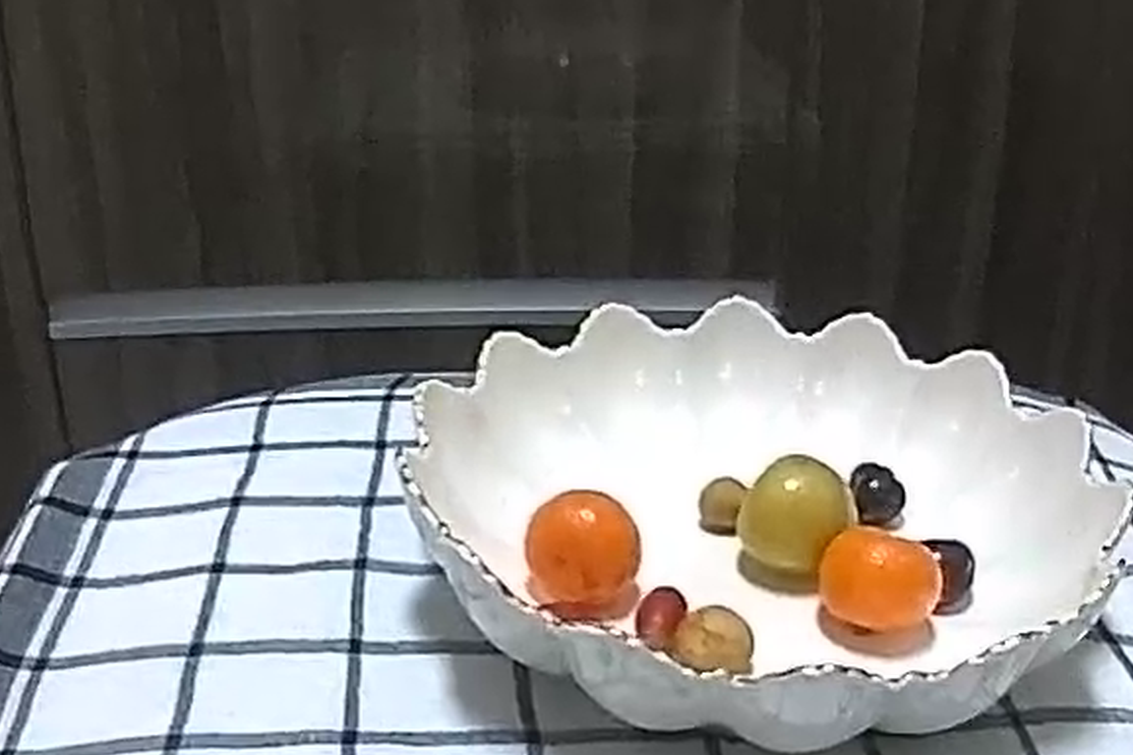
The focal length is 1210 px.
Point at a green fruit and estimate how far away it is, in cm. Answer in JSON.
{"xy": [797, 512], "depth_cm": 44.6}
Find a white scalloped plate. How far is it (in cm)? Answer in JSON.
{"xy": [644, 415], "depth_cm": 54.7}
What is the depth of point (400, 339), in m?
0.933
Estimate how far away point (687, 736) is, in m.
0.404
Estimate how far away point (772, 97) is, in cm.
82.6
